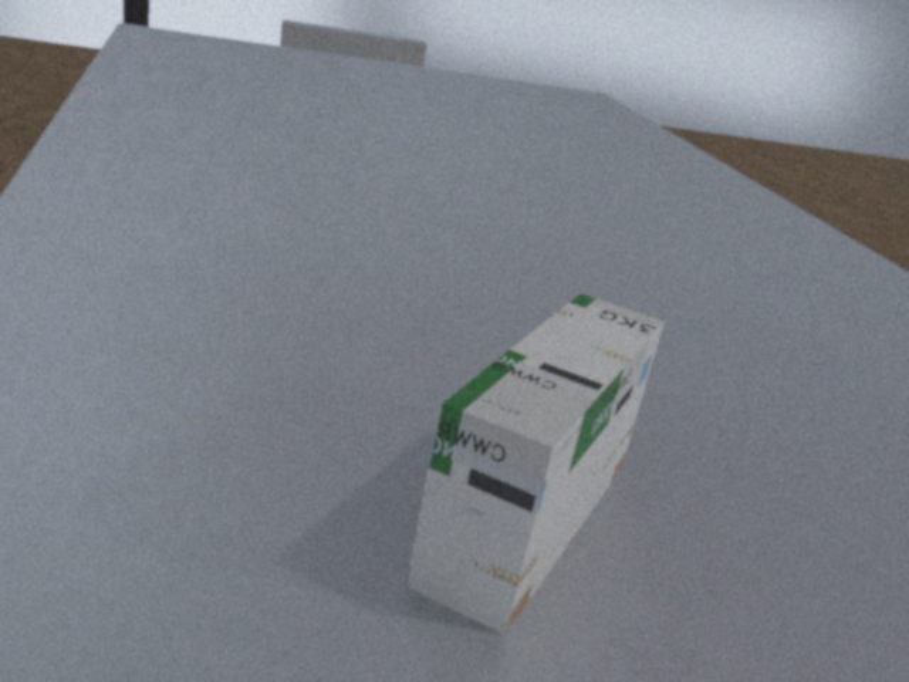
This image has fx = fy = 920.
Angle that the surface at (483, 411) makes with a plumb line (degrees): 88
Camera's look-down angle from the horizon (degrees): 24
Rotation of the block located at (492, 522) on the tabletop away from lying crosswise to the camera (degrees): 63
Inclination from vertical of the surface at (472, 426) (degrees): 0
